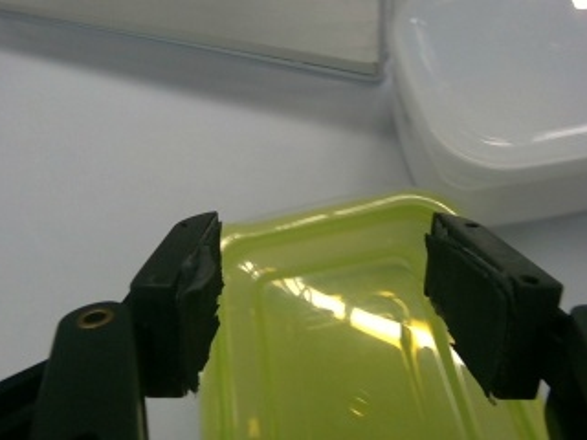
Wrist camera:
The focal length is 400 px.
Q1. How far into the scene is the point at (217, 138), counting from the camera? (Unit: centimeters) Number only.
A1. 26.4

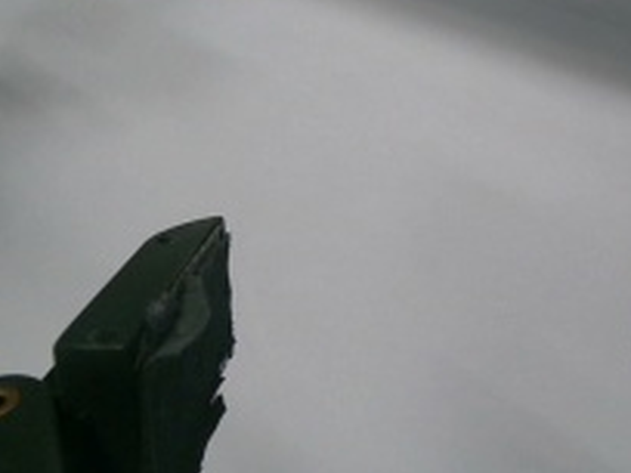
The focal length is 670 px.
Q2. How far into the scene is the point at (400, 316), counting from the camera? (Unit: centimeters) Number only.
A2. 21.0

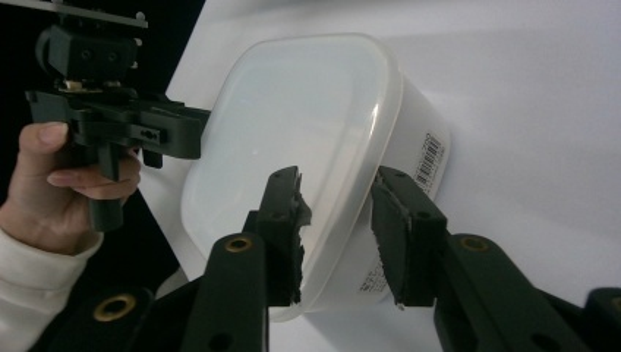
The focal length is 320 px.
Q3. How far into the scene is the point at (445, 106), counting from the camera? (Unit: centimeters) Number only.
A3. 15.7

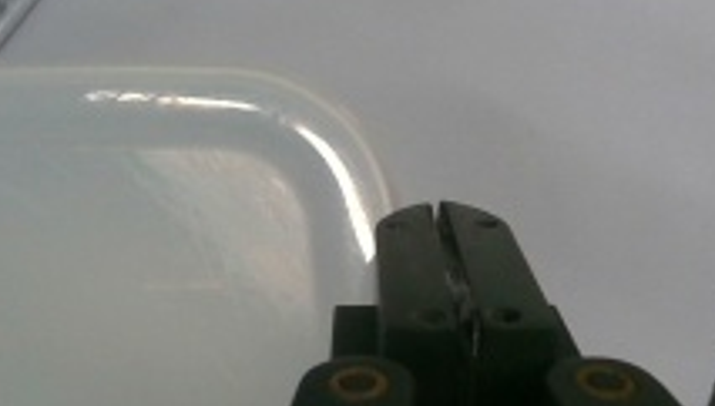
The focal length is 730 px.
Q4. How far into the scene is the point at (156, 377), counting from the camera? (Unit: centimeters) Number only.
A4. 16.2

